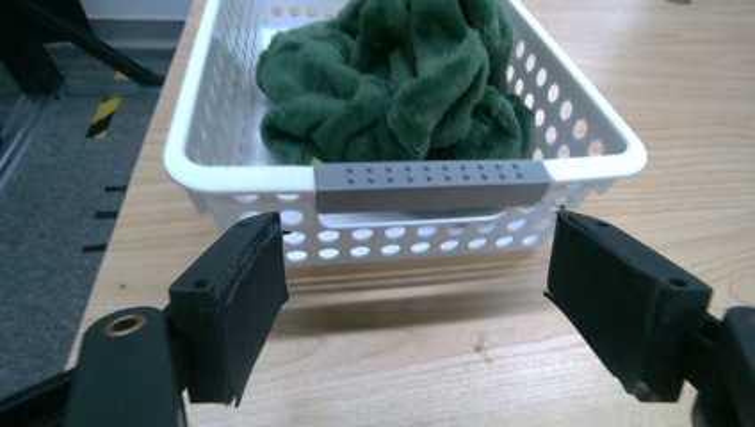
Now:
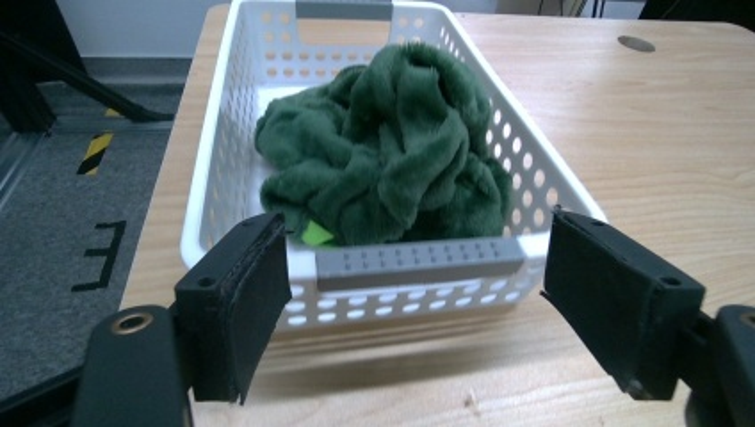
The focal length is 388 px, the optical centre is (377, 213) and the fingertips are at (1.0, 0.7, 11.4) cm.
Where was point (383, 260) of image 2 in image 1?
[391, 176]
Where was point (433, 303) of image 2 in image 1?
[444, 243]
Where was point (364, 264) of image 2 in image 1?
[369, 179]
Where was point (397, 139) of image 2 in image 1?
[409, 64]
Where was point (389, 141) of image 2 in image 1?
[400, 68]
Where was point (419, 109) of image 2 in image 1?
[435, 27]
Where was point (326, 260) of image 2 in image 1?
[327, 174]
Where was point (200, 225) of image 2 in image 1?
[187, 137]
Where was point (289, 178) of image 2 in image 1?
[291, 109]
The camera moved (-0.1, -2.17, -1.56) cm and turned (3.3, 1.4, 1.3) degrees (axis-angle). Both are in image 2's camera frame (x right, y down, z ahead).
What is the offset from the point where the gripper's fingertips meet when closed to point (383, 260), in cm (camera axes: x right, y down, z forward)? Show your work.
Same point in image 1: (391, 176)
Lens distortion: small
Without the rotation = (391, 176) rotated by (-3.3, -1.4, -1.3) degrees = (381, 198)
Shift in y = 198 - 260 = -62 px
Pixels from centre = 198 - 213 = -15 px
Depth = (focal length · move down - pixels from centre · move ahead) / shift = (388 · (-2.17) - (-15) · (-1.56)) / (-62) = (-841.96 - 23.4) / (-62) = -865.36 / (-62) = 14.0 cm
Right of the camera = (x - centre x) · depth / focal length = (383 - 377) · 14.0 / 388 = 0.2 cm
Down from the camera = (y - centre y) · depth / focal length = (260 - 213) · 14.0 / 388 = 1.7 cm
From the fingertips = (right, down, depth) - fingertips = (0.2, 1.7, 14.0) - (1.0, 0.7, 11.4) = (-0.8, 1.0, 2.6) cm
Between the fingers? no
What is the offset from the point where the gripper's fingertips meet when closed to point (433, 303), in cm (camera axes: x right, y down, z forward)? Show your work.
Same point in image 1: (444, 243)
Lens distortion: small
Without the rotation = (444, 243) rotated by (-3.3, -1.4, -1.3) degrees = (436, 264)
Shift in y = 264 - 303 = -39 px
Pixels from centre = 264 - 213 = 51 px
Depth = (focal length · move down - pixels from centre · move ahead) / shift = (388 · (-2.17) - 51 · (-1.56)) / (-39) = (-841.96 - (-79.56)) / (-39) = -762.4 / (-39) = 19.5 cm
Right of the camera = (x - centre x) · depth / focal length = (433 - 377) · 19.5 / 388 = 2.8 cm
Down from the camera = (y - centre y) · depth / focal length = (303 - 213) · 19.5 / 388 = 4.5 cm
From the fingertips = (right, down, depth) - fingertips = (2.8, 4.5, 19.5) - (1.0, 0.7, 11.4) = (1.8, 3.8, 8.1) cm
Between the fingers? no
